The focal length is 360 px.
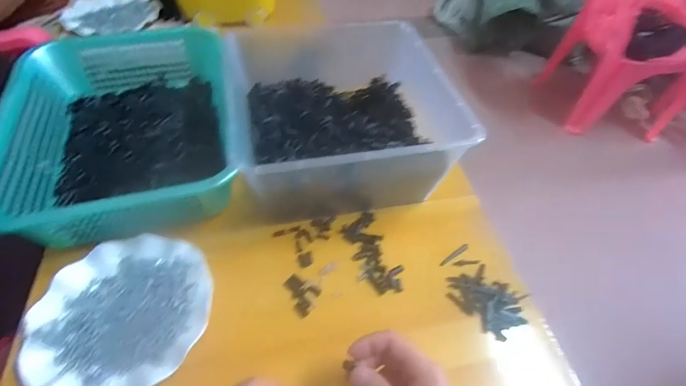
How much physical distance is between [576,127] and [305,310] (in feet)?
4.689

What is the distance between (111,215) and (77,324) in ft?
0.397

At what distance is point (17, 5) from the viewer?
0.785 meters

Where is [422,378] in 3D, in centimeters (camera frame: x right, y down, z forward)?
(6.8, 15.9, 30.6)

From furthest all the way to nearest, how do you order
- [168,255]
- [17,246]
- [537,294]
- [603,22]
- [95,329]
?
[537,294]
[603,22]
[17,246]
[168,255]
[95,329]

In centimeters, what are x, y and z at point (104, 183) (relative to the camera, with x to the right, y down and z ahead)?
(-33.1, -1.3, 49.8)

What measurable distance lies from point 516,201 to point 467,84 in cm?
73.8

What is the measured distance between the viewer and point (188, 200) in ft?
1.469

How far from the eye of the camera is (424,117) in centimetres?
55.0

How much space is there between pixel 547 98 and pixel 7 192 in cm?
195.6

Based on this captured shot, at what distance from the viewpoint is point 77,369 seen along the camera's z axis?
363 mm

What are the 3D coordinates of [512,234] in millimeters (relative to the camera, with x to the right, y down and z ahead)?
(974, 238, 2062)

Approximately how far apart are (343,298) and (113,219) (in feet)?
0.950

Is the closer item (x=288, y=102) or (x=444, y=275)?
(x=444, y=275)

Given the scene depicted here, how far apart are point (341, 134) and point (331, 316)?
285mm

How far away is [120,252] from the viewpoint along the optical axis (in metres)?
0.448

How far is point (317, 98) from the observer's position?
618 mm

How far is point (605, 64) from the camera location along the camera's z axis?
3.997 feet

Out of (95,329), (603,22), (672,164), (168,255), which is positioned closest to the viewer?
(95,329)

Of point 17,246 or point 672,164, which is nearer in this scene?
point 17,246

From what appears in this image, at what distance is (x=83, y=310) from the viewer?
400 millimetres

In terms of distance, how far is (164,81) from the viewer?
662mm

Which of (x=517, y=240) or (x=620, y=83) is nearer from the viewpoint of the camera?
(x=620, y=83)
